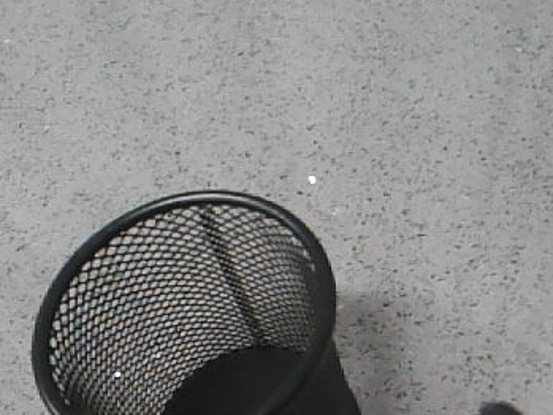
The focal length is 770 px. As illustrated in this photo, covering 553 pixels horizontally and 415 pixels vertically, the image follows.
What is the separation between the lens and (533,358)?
29.1 cm

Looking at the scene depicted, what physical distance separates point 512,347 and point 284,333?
0.290 ft

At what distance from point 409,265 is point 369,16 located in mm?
175

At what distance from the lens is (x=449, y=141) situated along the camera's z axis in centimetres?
37.1

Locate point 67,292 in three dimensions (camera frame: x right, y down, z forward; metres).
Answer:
(-0.061, 0.025, 0.225)

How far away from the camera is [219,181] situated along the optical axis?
0.386 meters

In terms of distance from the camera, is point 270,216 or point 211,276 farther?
point 211,276

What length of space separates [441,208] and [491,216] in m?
0.022

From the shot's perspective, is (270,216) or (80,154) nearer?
(270,216)

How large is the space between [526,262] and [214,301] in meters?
0.134

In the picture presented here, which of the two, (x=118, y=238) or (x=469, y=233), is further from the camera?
(x=469, y=233)

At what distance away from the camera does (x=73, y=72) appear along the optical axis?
18.40 inches

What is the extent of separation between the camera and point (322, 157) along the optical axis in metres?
0.382

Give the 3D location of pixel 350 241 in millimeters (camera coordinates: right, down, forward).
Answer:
(33, 15, 345)

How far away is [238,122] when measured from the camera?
0.410 metres

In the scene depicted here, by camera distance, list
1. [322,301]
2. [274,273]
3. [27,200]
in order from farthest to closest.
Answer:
1. [27,200]
2. [274,273]
3. [322,301]

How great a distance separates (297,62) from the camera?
43.3 cm

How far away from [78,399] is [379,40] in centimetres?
28.1

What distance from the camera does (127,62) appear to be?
0.464m

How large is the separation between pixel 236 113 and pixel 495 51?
13.7 cm

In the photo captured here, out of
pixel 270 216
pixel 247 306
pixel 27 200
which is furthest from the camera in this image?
pixel 27 200

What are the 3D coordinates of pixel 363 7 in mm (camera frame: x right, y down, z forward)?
(50, -114, 452)

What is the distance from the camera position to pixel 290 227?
0.757ft
